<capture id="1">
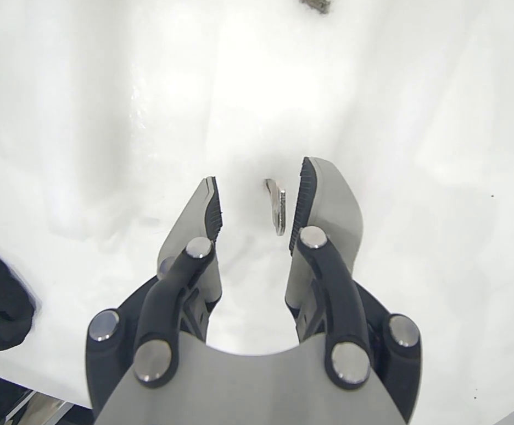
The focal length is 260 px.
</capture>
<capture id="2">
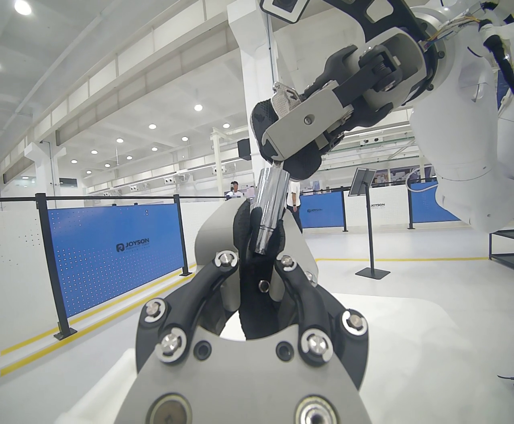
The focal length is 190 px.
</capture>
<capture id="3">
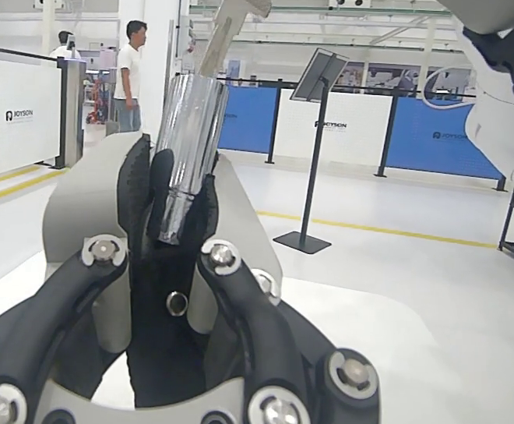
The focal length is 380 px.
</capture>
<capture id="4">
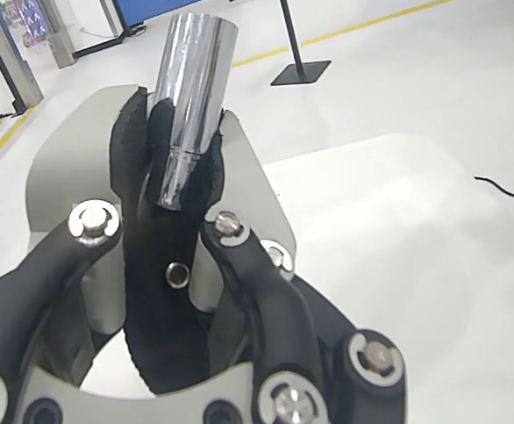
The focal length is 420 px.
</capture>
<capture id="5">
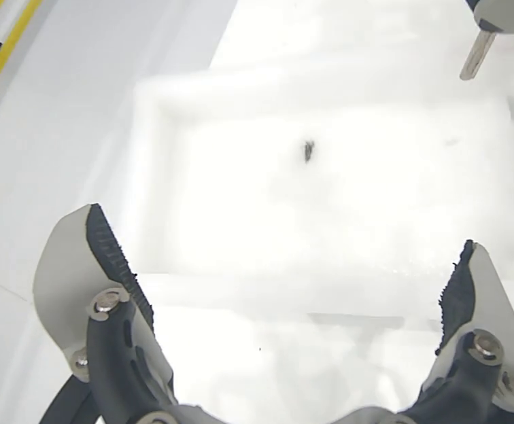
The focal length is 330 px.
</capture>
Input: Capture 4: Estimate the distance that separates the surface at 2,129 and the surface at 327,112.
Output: Roughly 278.2 cm in a straight line.
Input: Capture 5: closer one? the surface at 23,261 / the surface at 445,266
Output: Closer: the surface at 445,266
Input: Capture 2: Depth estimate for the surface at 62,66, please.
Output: Roughly 366.3 cm from the viewpoint.
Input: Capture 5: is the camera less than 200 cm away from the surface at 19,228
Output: yes
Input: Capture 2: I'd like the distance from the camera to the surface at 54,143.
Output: It's roughly 540.8 cm from the lens.
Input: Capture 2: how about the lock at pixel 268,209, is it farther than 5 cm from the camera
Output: yes
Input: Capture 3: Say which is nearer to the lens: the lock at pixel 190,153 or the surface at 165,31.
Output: Closer: the lock at pixel 190,153
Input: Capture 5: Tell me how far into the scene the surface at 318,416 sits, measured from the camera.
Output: About 19.2 cm.
